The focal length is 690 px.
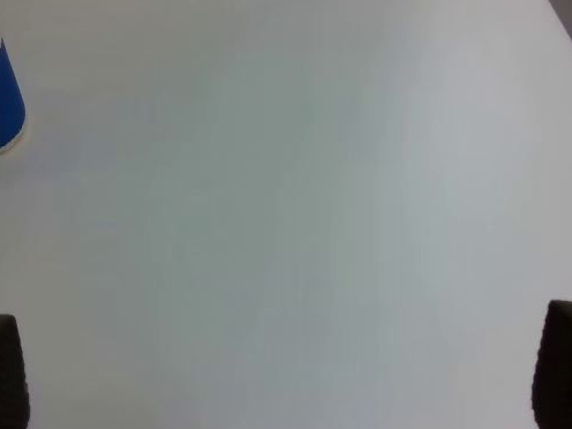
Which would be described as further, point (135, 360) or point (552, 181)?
point (552, 181)

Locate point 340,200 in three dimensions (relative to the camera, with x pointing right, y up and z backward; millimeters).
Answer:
(33, 9, -421)

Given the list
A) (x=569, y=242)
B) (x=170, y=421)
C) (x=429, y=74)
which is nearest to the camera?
(x=170, y=421)

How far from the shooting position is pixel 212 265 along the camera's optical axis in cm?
39.5

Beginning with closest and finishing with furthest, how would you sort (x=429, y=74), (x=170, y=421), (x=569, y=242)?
(x=170, y=421)
(x=569, y=242)
(x=429, y=74)

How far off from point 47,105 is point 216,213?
152 mm

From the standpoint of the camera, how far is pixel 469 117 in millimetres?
458

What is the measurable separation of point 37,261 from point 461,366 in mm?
241

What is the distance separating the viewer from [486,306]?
0.38 m

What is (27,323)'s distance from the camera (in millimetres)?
376

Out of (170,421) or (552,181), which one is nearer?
(170,421)

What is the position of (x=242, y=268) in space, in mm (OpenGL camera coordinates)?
(-25, -31, -394)

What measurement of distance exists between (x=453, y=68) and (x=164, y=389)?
0.951 ft

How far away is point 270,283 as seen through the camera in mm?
388

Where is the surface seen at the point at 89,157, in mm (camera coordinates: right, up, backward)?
(-127, 37, -444)

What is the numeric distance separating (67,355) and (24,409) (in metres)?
0.26

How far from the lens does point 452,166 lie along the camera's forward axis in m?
0.43

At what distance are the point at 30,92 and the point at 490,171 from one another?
31.2 centimetres

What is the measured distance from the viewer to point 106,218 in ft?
1.36

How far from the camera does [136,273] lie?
0.39 m

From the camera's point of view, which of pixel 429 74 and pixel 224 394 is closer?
pixel 224 394

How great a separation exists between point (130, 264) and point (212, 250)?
0.05 metres

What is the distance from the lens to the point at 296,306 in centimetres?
38.0
